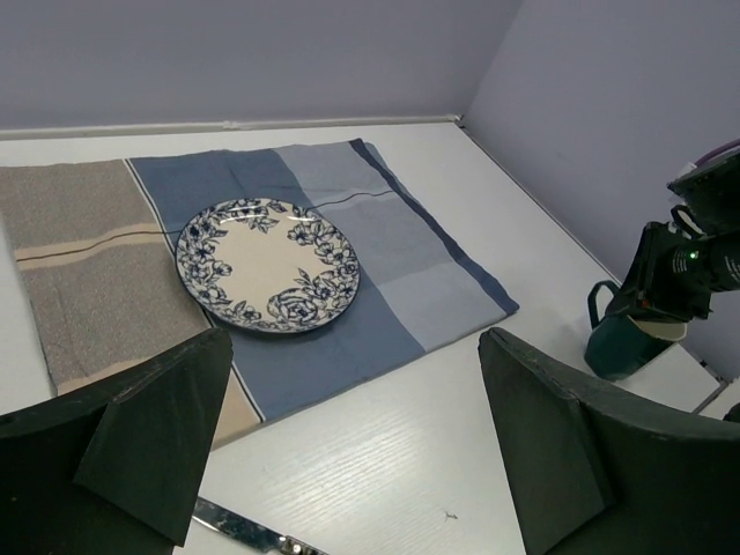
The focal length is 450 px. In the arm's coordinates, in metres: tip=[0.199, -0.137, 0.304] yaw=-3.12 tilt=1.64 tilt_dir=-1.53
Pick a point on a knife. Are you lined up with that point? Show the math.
Knife: at (214, 517)
Going straight down, the gripper lands at: (255, 550)
Error right in the picture ≈ -0.036 m
Error up in the picture ≈ 0.021 m
Picture right, in the arm's axes = (cos(yaw), sin(yaw)) = (cos(-3.12), sin(-3.12)) = (-1.000, -0.022)
Picture up, in the arm's axes = (-sin(yaw), cos(yaw)) = (0.022, -1.000)
Move = error right · picture right + error up · picture up = -0.036 · (-1.000, -0.022) + 0.021 · (0.022, -1.000) = (0.036, -0.020) m
Goal = tip + move = (0.199, -0.137) + (0.036, -0.020) = (0.235, -0.157) m
Distance to move = √(0.036² + (-0.020)²) = 0.041 m
Lined up (within 0.02 m)? 0.041 ≥ 0.02, so no
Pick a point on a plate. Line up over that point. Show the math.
Plate: at (263, 263)
Going straight down, the gripper lands at: (255, 550)
Error right in the picture ≈ -0.042 m
Error up in the picture ≈ 0.303 m
Picture right, in the arm's axes = (cos(yaw), sin(yaw)) = (cos(-3.12), sin(-3.12)) = (-1.000, -0.022)
Picture up, in the arm's axes = (-sin(yaw), cos(yaw)) = (0.022, -1.000)
Move = error right · picture right + error up · picture up = -0.042 · (-1.000, -0.022) + 0.303 · (0.022, -1.000) = (0.049, -0.302) m
Goal = tip + move = (0.199, -0.137) + (0.049, -0.302) = (0.248, -0.439) m
Distance to move = √(0.049² + (-0.302)²) = 0.306 m
Lined up already (within 0.02 m)? 0.306 ≥ 0.02, so no
